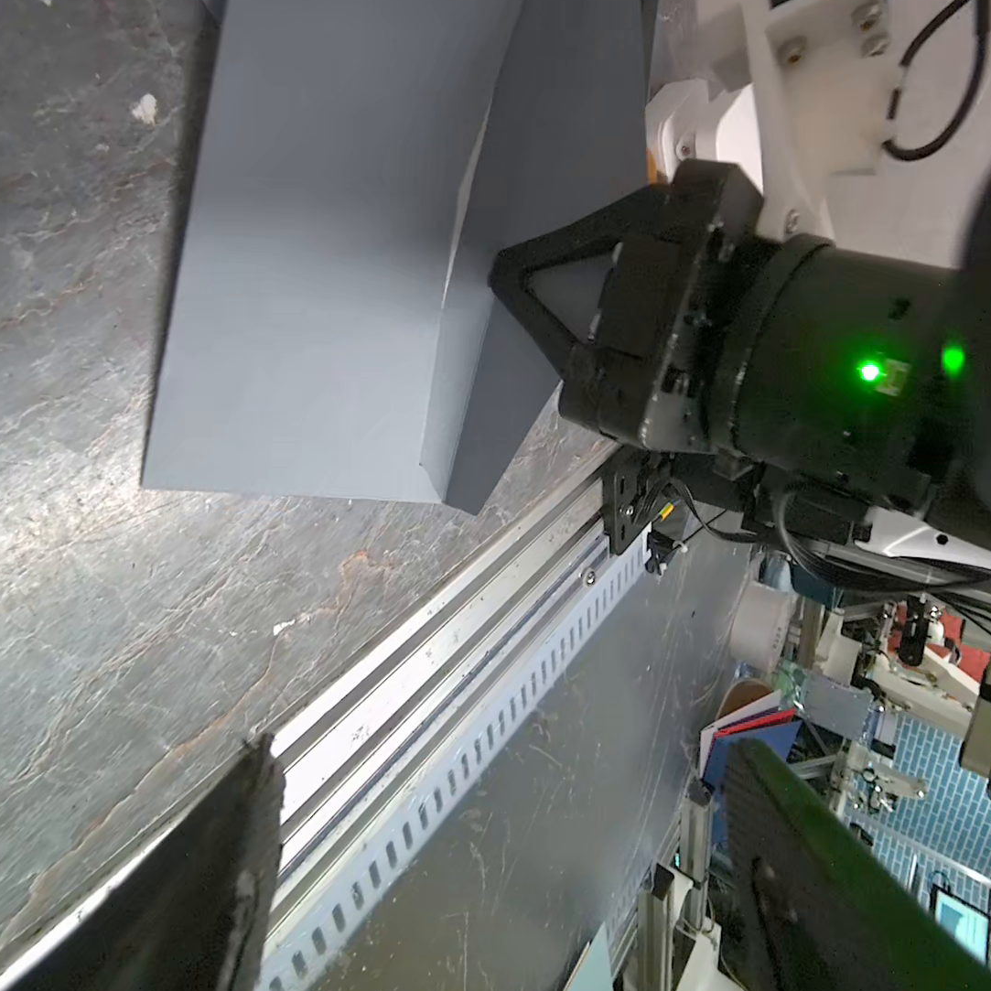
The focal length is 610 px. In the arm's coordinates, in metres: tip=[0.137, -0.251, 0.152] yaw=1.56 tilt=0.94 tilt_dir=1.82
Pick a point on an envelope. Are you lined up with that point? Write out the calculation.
Envelope: pixel (315, 245)
Where the gripper would land if lowered vertically: (120, 545)
Error right in the picture: about 0.071 m
Error up in the picture: about 0.078 m
Picture right, in the arm's axes = (cos(yaw), sin(yaw)) = (cos(1.56), sin(1.56)) = (0.011, 1.000)
Picture up, in the arm's axes = (-sin(yaw), cos(yaw)) = (-1.000, 0.011)
Move = error right * picture right + error up * picture up = 0.071 * (0.011, 1.000) + 0.078 * (-1.000, 0.011) = (-0.077, 0.072) m
Goal = tip + move = (0.137, -0.251) + (-0.077, 0.072) = (0.060, -0.179) m
Distance to move = sqrt((-0.077)^2 + 0.072^2) = 0.105 m
Lined up (within 0.02 m)? 0.105 >= 0.02, so no
